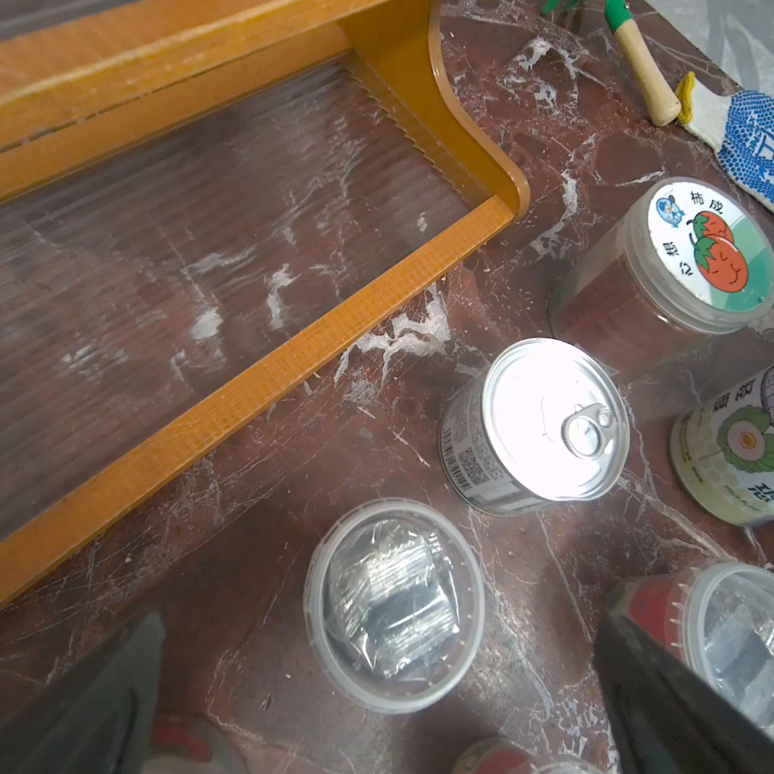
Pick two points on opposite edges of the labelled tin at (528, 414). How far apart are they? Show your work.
Physical span ≈ 7.1 cm
Edges: (514, 344), (548, 504)
Span in pixels = √((548 − 514)² + (504 − 344)²) = 164 px
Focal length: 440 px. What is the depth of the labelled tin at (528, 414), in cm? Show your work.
Distance from the camera = focal length × physical span / span in pixels = 440 × 7.1 / 164 = 19.0 cm
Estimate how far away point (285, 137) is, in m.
0.31
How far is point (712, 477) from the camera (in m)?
0.26
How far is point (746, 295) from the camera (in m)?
0.23
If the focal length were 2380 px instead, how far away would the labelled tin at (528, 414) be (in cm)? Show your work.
Distance from the camera = focal length × physical span / span in pixels = 2380 × 7.1 / 164 = 103.0 cm
